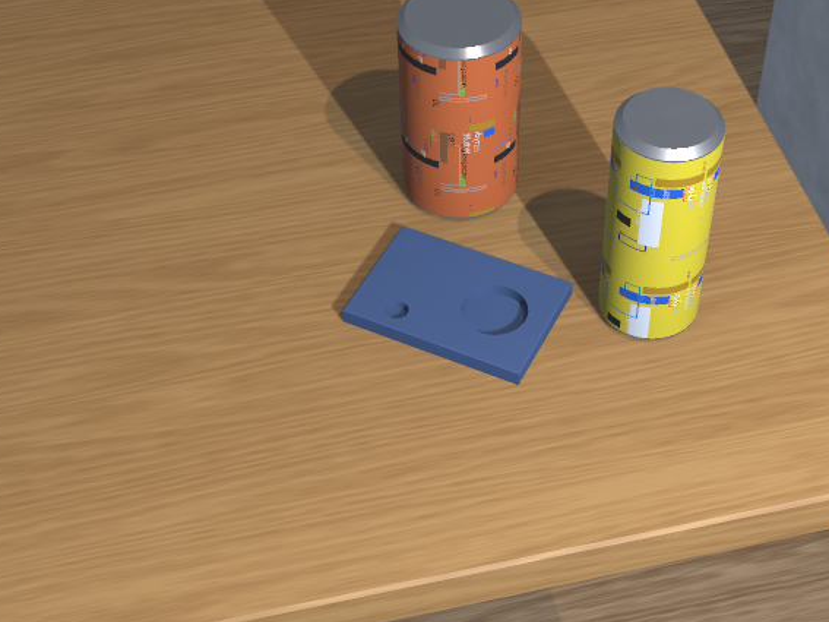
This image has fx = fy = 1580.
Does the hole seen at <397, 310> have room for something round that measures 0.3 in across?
Yes.

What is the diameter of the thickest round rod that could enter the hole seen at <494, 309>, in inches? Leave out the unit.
1.4

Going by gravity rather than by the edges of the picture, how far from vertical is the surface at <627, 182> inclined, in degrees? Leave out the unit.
0

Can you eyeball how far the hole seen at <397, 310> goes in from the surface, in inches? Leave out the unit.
0.2

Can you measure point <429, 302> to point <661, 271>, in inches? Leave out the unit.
5.1

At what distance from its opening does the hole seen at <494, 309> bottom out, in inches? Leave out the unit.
0.3

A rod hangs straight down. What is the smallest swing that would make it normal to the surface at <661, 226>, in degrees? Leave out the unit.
90

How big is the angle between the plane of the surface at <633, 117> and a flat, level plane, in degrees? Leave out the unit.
0

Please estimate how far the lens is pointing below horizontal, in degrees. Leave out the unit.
48

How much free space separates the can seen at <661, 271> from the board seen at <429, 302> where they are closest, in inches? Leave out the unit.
0.6

